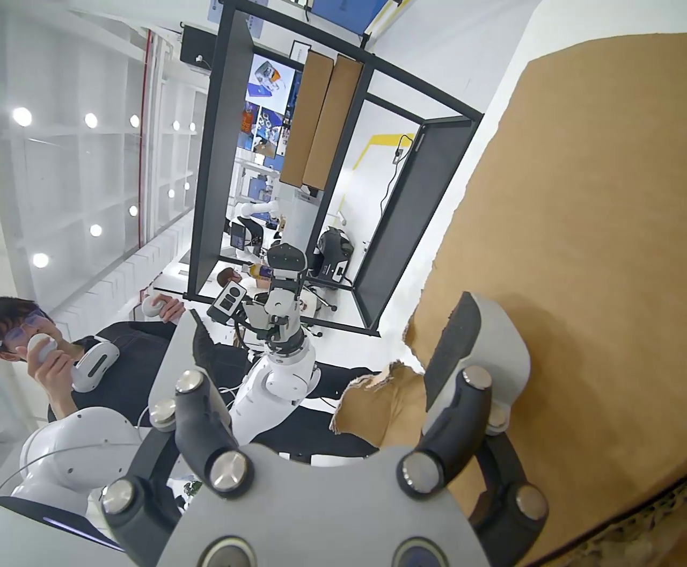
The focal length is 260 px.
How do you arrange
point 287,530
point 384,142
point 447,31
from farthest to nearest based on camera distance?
point 384,142
point 447,31
point 287,530

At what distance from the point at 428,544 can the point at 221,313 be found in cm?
40.3

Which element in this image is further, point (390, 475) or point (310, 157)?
point (310, 157)

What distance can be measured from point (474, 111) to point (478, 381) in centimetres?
86.8

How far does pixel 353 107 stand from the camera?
2.088ft

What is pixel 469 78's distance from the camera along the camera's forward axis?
137.6 centimetres

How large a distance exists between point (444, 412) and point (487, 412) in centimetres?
1.2

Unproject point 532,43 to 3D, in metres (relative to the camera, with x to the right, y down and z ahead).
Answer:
(0.272, -0.339, 0.314)

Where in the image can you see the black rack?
[407,215]

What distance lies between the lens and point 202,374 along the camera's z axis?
0.087m

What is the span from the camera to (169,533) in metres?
0.064

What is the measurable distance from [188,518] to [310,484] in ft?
0.093

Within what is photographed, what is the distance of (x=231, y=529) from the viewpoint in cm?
5.6

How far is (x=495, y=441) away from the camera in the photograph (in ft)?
0.259

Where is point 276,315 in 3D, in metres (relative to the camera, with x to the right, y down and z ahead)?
(-0.083, 0.039, 0.374)

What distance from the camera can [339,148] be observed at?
0.673 meters

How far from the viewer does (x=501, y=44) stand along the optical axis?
1.183 m

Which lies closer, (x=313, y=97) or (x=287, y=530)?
(x=287, y=530)
